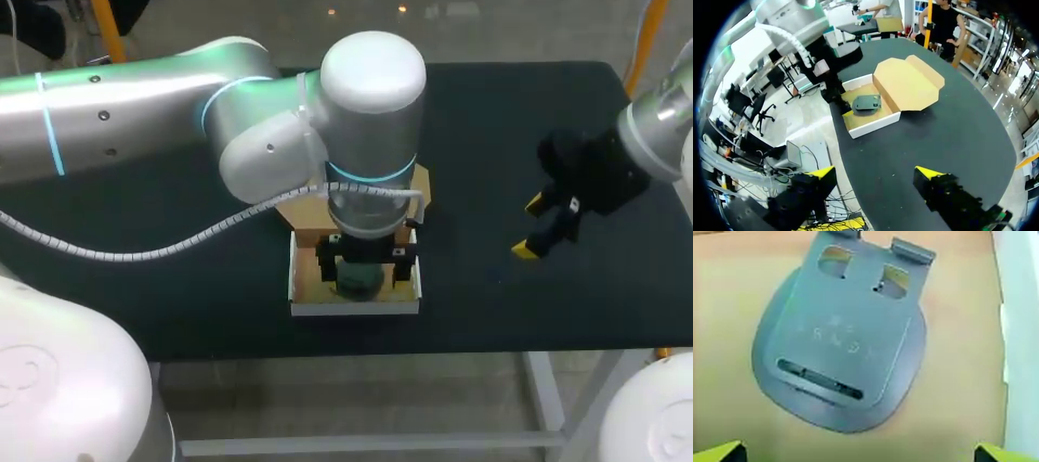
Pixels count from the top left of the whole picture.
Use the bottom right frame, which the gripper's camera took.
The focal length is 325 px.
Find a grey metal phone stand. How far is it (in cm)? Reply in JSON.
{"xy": [836, 340], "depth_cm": 14.5}
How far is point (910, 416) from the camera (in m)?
0.159
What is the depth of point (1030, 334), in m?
0.135
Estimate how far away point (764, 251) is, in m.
0.170
